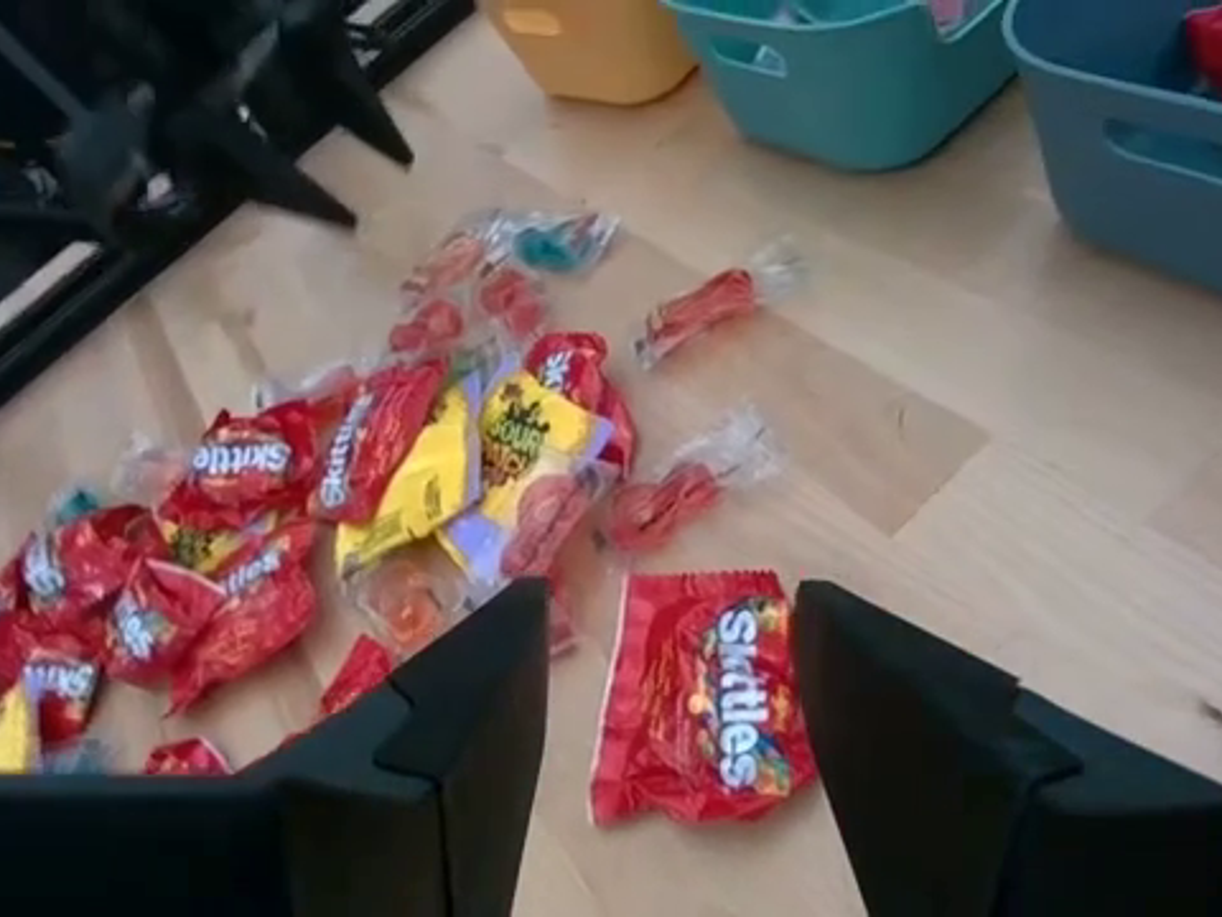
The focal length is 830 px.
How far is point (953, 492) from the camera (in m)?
0.261
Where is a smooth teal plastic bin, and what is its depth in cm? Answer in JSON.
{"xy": [846, 87], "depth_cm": 31.3}
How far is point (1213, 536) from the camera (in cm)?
22.2
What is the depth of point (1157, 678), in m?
0.209
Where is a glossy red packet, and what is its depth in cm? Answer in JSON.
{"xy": [266, 612], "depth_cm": 34.5}
